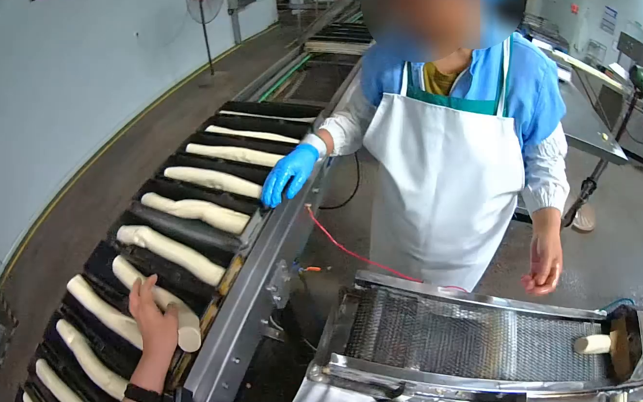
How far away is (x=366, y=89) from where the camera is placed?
0.64 metres

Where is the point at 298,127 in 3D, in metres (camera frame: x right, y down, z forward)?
(-0.071, -0.224, 0.894)

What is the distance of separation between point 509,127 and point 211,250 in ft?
2.04

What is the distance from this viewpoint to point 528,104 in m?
0.42

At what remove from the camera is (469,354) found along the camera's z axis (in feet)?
1.62

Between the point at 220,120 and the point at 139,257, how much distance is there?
53.9cm

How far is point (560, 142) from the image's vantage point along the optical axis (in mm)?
479

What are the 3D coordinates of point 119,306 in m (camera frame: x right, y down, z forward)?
(-0.384, 0.196, 0.445)

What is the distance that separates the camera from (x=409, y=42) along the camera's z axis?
1.594ft

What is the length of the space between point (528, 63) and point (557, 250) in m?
0.35

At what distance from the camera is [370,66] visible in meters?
0.60

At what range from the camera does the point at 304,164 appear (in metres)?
0.65

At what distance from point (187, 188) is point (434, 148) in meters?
0.58

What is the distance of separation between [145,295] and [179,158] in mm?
503

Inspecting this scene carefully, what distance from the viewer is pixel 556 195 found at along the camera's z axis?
18.49 inches

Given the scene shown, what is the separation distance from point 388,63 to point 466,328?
0.57 meters

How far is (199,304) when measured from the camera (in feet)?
1.63

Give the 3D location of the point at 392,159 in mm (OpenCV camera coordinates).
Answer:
(144, -83, 589)
